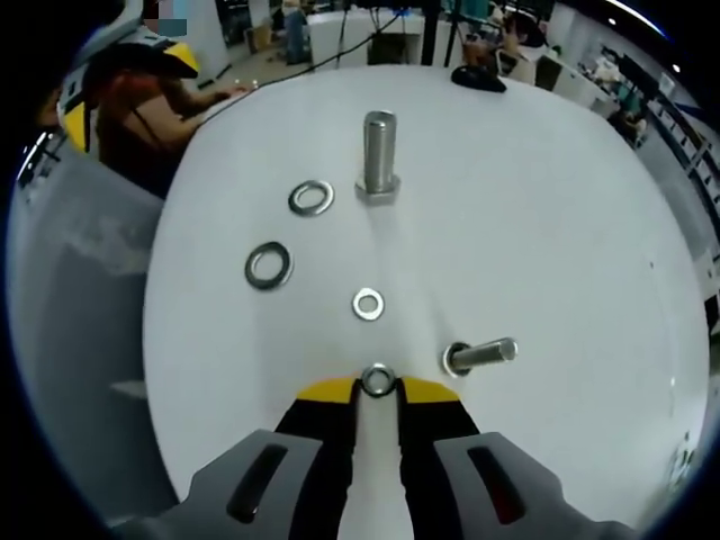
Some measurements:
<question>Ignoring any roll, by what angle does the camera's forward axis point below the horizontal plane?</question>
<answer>65 degrees</answer>
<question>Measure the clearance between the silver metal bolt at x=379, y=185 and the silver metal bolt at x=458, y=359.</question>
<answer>0.11 meters</answer>
